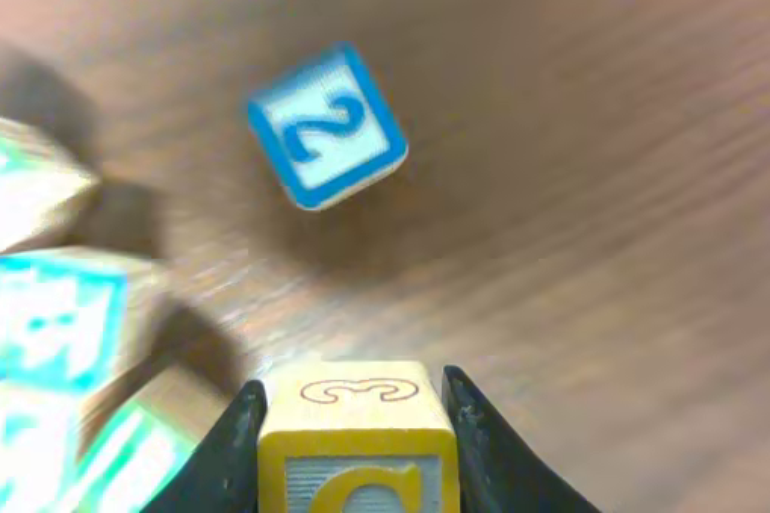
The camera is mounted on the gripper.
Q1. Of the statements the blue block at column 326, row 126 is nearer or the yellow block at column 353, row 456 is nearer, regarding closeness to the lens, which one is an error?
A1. the blue block is nearer

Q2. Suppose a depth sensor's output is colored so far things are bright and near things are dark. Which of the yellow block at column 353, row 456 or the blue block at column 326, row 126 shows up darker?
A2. the yellow block

